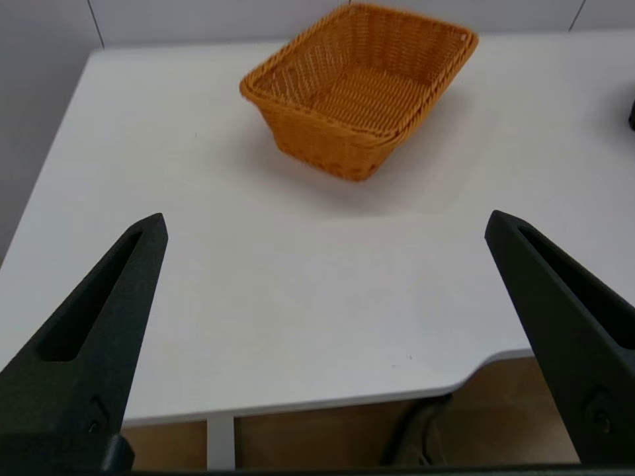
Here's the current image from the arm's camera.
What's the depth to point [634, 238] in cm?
46.6 centimetres
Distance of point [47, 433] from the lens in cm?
5.9 centimetres
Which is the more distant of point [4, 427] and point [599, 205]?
Point [599, 205]
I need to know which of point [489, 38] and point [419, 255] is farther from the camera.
Point [489, 38]
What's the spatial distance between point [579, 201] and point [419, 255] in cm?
21.6 centimetres
